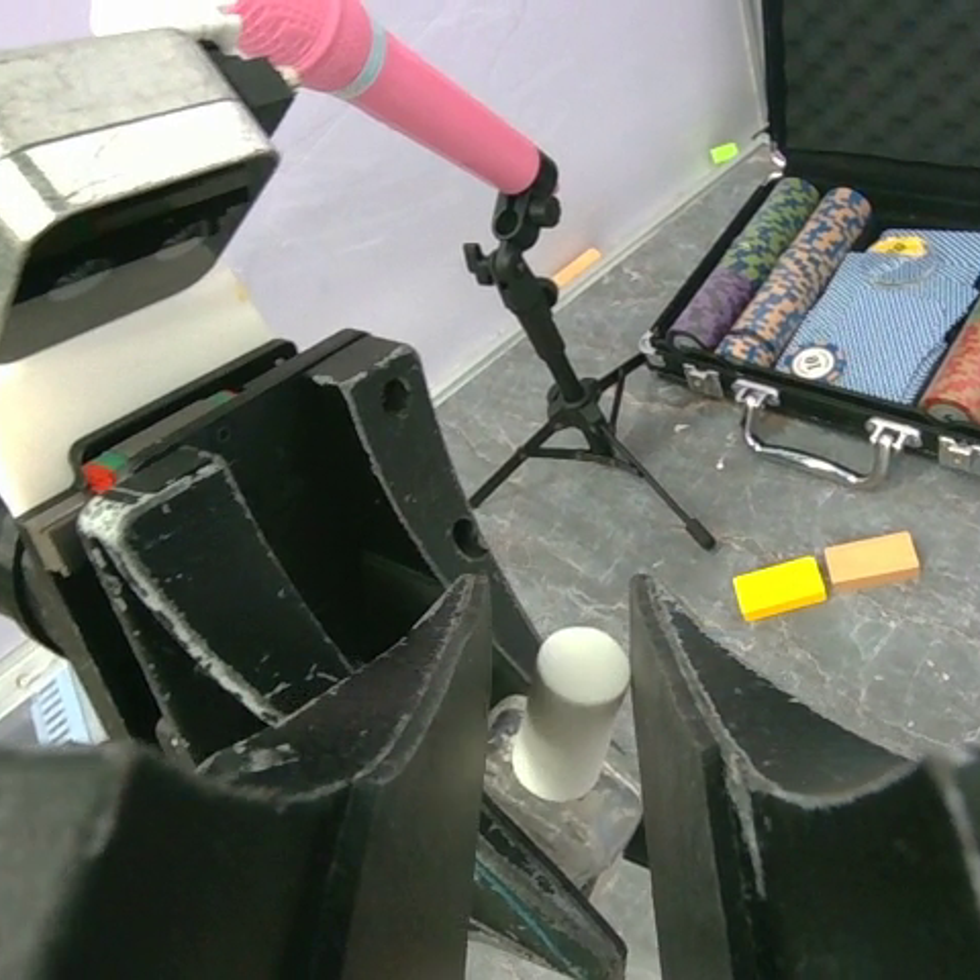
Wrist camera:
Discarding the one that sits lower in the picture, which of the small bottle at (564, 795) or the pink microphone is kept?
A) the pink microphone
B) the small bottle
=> A
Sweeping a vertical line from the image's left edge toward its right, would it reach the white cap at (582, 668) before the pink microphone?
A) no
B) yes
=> A
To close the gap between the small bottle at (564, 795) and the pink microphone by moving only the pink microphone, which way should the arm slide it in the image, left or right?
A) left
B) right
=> B
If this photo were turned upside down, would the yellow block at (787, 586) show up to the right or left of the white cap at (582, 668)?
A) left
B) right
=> A
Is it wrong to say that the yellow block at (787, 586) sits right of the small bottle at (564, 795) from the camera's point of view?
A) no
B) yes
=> A
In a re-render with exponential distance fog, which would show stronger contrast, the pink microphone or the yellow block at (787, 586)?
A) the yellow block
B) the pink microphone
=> B
